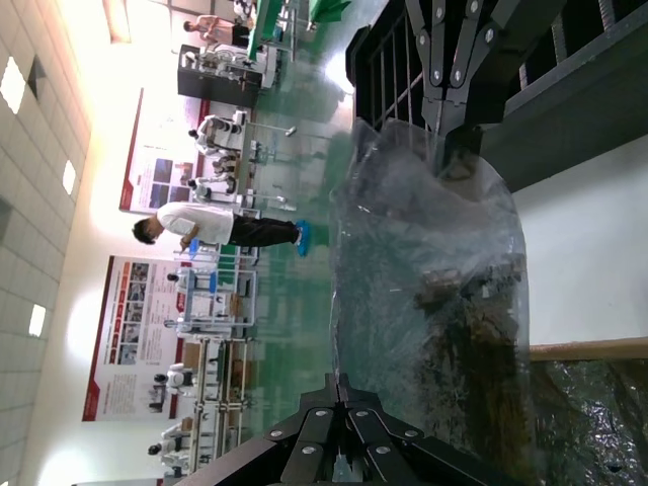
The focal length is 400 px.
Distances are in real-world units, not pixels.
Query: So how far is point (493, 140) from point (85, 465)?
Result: 6.96m
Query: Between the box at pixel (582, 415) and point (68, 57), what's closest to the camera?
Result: The box at pixel (582, 415)
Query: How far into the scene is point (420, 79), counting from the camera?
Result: 0.54m
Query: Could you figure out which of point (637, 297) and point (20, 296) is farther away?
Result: Point (20, 296)
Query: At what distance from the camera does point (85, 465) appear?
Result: 5.49m
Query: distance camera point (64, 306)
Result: 5.85m
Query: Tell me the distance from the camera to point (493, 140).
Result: 0.39m
